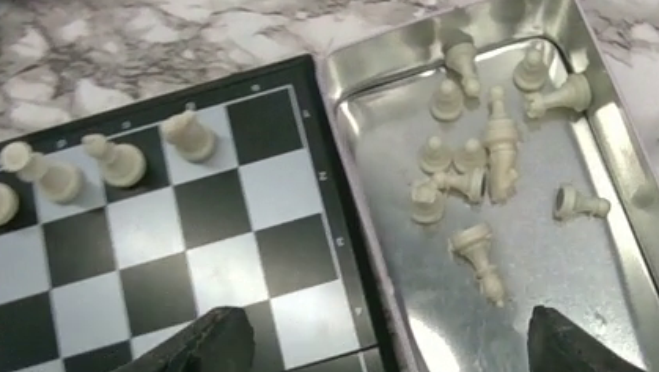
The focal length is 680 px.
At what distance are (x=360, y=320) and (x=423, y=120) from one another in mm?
102

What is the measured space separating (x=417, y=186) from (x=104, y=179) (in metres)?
0.14

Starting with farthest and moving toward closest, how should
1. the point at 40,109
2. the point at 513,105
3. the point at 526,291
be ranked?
the point at 40,109
the point at 513,105
the point at 526,291

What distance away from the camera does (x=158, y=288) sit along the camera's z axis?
310 millimetres

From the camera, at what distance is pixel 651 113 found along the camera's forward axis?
312mm

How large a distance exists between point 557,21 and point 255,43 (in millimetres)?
149

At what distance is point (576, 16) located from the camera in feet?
0.94

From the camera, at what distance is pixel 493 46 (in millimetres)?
325

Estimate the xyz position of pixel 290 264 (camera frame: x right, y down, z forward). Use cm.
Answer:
(-1.6, 3.5, 30.3)

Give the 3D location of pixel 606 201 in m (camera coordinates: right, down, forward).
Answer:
(0.124, 0.007, 0.295)

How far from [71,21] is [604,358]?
1.139ft

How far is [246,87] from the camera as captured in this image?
332 mm

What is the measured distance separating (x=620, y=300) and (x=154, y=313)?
0.20 meters

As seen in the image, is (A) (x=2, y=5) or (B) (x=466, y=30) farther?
(A) (x=2, y=5)

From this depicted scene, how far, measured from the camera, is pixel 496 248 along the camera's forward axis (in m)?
0.30

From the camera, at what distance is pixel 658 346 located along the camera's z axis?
27.7cm

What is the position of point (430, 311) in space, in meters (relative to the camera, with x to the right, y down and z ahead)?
(0.045, 0.056, 0.301)

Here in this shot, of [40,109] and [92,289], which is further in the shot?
[40,109]

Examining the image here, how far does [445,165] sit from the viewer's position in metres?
0.31

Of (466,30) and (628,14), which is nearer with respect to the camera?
(466,30)

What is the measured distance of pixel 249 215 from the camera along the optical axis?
0.31 meters

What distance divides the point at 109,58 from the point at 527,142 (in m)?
0.22

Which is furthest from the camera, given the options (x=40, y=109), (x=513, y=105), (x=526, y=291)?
(x=40, y=109)
